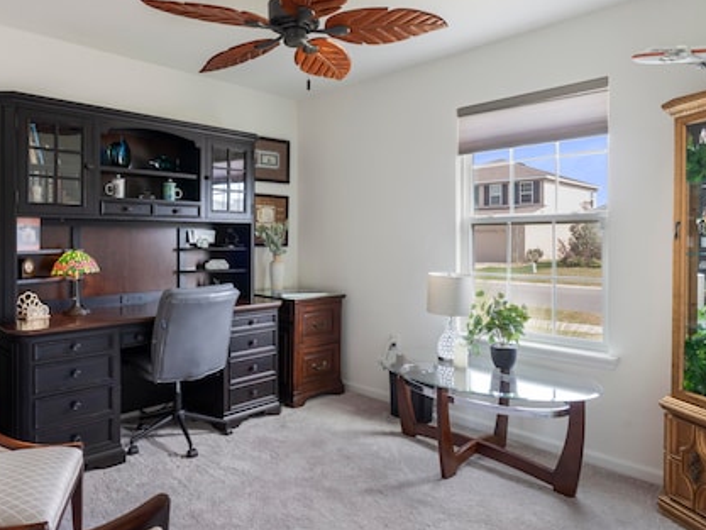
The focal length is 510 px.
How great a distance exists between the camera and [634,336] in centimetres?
302

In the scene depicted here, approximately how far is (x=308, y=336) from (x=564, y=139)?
2.33 m

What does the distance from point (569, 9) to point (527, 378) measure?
6.97ft

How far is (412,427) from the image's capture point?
346cm

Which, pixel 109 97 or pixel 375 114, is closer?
pixel 109 97

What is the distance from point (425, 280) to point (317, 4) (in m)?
2.39

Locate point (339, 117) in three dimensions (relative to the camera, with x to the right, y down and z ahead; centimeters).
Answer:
(-13, -131, 447)

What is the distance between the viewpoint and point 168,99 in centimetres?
383

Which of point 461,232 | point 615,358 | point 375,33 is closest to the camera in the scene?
point 375,33

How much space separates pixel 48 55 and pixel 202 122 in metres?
1.20

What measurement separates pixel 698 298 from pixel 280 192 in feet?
10.6

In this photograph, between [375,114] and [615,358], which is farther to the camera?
[375,114]

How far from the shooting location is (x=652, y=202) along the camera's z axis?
293cm

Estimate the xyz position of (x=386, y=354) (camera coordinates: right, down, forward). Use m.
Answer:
(0.24, 0.67, 3.92)

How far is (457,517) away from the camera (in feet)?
8.21

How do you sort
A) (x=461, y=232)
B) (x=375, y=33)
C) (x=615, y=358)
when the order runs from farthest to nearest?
(x=461, y=232) → (x=615, y=358) → (x=375, y=33)

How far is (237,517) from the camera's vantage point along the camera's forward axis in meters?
2.40

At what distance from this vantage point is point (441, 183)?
3.82m

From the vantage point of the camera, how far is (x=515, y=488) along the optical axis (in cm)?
282

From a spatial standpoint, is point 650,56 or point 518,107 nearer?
point 650,56

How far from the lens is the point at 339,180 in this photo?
14.8 ft

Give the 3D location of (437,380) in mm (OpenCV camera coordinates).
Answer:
(459, 637, 2928)

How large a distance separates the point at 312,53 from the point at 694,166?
6.24 feet
